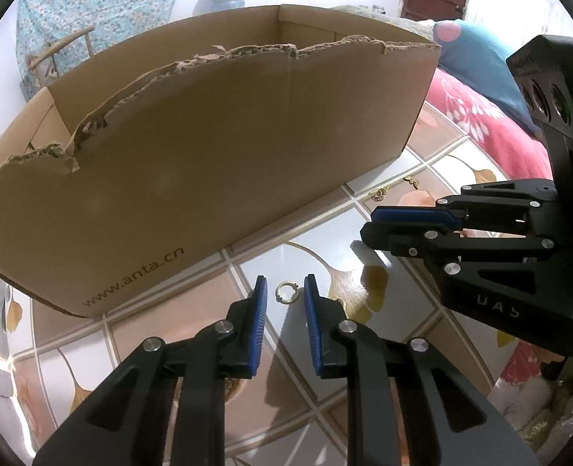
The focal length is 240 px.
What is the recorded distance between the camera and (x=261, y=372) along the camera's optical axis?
4.17 inches

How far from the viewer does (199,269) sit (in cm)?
13.5

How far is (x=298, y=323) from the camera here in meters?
0.12

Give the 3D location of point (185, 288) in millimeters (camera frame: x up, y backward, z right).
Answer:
(-33, -129, -60)

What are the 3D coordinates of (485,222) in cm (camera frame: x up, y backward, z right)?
(0.5, -10.1, 11.6)

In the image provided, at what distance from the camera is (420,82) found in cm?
12.0

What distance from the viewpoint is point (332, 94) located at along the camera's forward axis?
0.09 m

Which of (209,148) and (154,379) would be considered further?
(209,148)

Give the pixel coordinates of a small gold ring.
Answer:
[286,292]

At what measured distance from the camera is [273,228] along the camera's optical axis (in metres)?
0.15

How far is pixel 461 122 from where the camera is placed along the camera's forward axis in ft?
0.82

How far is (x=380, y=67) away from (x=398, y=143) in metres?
0.10

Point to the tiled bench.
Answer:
(169, 337)

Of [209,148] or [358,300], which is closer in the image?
[209,148]

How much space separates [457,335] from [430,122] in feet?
0.75

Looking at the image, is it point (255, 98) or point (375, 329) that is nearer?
point (255, 98)

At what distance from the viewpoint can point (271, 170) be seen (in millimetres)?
111

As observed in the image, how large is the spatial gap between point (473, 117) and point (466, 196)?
25.6 cm

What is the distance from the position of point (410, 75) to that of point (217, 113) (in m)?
0.12
